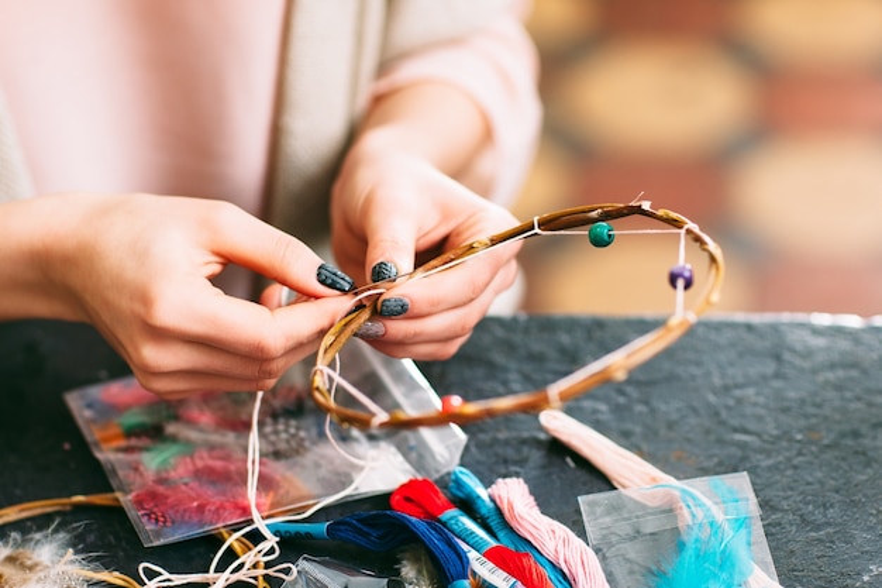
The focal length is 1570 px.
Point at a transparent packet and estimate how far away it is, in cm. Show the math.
Location: (296, 447)
Opposite edges: (102, 461), (457, 427)
Span in pixels = sqrt((457 - 102)**2 + (461 - 427)**2) = 357 px
True span ~ 18.3 cm
Depth = focal length * true span / span in pixels = 1570 * 18.3 / 357 = 80.5 cm
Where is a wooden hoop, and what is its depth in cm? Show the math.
Location: (551, 391)
Opposite edges: (312, 394), (720, 261)
Span in pixels = sqrt((720 - 312)**2 + (394 - 261)**2) = 429 px
True span ~ 17.1 cm
Depth = focal length * true span / span in pixels = 1570 * 17.1 / 429 = 62.6 cm
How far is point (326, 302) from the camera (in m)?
0.728
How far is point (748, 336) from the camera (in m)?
0.906
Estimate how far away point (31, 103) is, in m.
0.961
